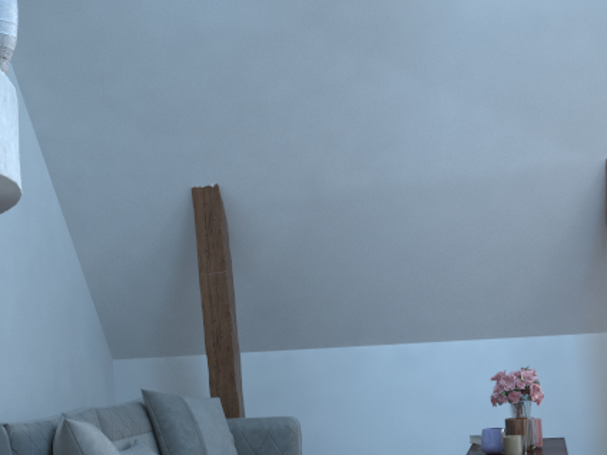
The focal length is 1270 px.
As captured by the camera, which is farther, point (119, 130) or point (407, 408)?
point (407, 408)

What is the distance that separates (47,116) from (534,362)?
3.05 m

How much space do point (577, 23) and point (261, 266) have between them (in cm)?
227

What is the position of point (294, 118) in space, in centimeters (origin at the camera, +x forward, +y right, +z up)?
(662, -4, 56)

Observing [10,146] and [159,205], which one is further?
[159,205]

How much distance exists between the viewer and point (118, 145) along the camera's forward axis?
685cm

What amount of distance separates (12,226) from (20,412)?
93 centimetres

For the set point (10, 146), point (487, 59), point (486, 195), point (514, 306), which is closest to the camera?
point (10, 146)

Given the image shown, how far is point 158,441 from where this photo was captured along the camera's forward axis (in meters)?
6.24

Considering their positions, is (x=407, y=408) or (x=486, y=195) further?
(x=407, y=408)

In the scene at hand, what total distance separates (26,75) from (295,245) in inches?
66.2

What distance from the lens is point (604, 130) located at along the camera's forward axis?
21.2ft

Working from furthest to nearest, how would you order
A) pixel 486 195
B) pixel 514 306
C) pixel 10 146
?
pixel 514 306 > pixel 486 195 > pixel 10 146

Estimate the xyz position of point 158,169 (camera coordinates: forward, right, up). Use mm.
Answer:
(6911, -772, 307)

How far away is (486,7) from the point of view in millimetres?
6136

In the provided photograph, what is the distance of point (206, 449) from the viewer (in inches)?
244

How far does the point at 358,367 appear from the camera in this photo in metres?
7.50

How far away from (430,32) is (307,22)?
0.60 metres

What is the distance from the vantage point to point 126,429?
5.93 meters

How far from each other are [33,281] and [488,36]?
8.66 ft

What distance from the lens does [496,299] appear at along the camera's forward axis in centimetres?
719

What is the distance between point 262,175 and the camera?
686cm

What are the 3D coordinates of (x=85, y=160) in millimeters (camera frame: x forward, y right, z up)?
(6930, -1158, 352)
